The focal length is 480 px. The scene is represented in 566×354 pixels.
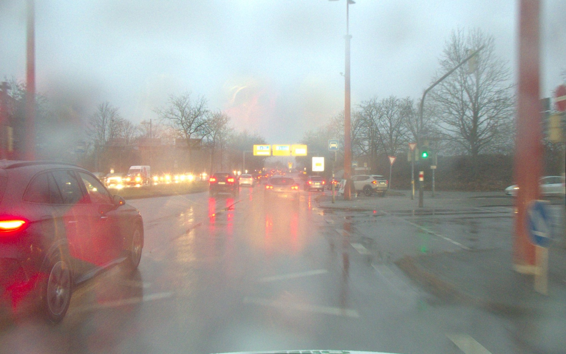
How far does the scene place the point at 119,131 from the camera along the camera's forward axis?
2612 centimetres

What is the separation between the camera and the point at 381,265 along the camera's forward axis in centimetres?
838

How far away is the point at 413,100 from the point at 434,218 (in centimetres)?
1072

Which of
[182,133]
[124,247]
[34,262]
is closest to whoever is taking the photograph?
[34,262]

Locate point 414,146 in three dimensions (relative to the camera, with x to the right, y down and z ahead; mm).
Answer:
(8250, -1714, 30820)

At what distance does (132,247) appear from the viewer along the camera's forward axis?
7107mm

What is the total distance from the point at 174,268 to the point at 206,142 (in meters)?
63.2

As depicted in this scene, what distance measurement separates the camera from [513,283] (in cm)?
650

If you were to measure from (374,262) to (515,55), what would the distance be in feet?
13.2

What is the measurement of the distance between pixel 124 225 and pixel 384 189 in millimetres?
30843

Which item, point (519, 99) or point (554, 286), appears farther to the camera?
point (519, 99)

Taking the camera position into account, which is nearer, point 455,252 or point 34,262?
point 34,262

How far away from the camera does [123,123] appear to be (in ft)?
85.8

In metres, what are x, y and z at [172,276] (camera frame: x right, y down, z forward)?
(-1.74, 1.47, 7.17)

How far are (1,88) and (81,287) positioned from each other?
20349 millimetres

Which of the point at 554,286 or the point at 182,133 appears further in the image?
the point at 182,133

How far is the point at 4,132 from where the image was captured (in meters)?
22.1

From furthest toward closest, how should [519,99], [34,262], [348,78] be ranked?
1. [348,78]
2. [519,99]
3. [34,262]

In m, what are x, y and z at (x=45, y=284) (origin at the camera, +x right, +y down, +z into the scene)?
(-2.20, 0.95, 4.33)

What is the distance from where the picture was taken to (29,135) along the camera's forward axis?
2349 cm

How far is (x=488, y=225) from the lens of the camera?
6559 millimetres

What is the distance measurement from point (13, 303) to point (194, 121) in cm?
5402

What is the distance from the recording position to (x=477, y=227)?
6582 mm
